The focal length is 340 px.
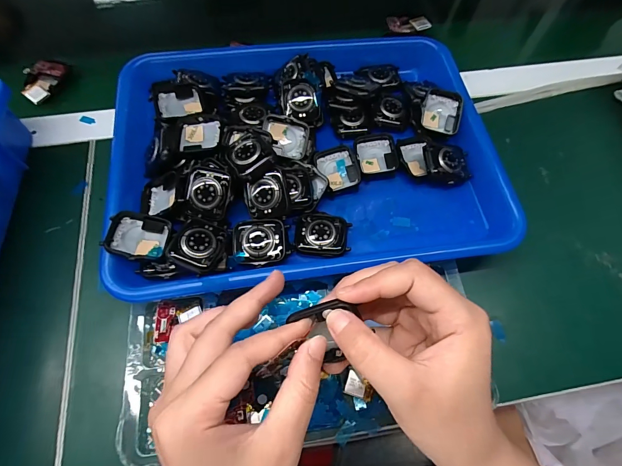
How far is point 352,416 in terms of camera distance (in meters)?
0.237

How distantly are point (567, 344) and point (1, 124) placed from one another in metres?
0.509

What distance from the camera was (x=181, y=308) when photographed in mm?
270

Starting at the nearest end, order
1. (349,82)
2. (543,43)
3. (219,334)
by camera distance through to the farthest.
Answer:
(219,334), (349,82), (543,43)

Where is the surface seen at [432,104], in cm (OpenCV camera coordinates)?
(11.7, -12.4, 33.0)

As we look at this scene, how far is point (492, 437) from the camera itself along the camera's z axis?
17.8 cm

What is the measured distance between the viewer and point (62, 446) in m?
0.238

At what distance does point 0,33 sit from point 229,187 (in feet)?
4.784

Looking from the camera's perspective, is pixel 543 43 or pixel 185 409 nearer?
pixel 185 409

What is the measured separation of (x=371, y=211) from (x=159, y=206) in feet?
0.591

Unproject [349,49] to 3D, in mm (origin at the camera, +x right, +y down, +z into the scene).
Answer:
(43, -206, 385)

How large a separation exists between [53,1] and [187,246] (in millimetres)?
1513

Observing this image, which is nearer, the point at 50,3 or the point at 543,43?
the point at 543,43

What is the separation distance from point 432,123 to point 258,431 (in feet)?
0.966

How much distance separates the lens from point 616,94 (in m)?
0.364

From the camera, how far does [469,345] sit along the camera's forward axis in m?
0.173

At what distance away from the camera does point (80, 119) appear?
350mm

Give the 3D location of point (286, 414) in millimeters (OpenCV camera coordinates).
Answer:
(-12, 85, 161)

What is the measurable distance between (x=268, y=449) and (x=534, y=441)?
0.651 m

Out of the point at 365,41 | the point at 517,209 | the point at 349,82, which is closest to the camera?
the point at 517,209

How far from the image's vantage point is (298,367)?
17.1 centimetres

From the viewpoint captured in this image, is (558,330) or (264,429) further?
(558,330)

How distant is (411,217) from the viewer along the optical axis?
0.297m
